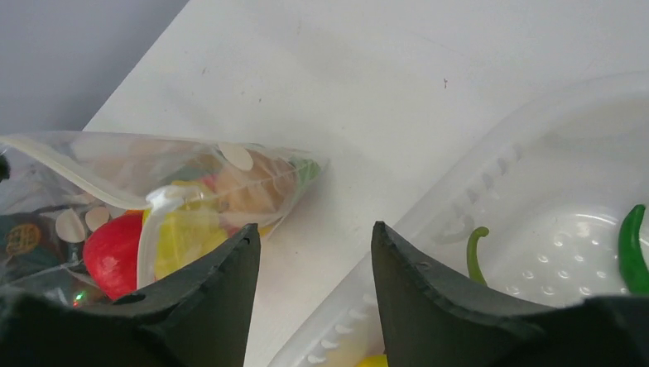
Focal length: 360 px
| camera range to the point at (x=306, y=97) | 45.5 cm |
| the basket located at (x=463, y=169) camera distance | 19.9 cm |
| farther item, the point at (x=324, y=81) vs the point at (x=486, y=263) | the point at (x=324, y=81) |
| more remote of the point at (x=439, y=357) and the point at (x=581, y=126) | the point at (x=581, y=126) |
| relative depth the point at (x=356, y=211) wrt the point at (x=643, y=214) | 10.1 cm |
| direct distance the point at (x=356, y=211)–the basket located at (x=463, y=169) | 18.7 cm |
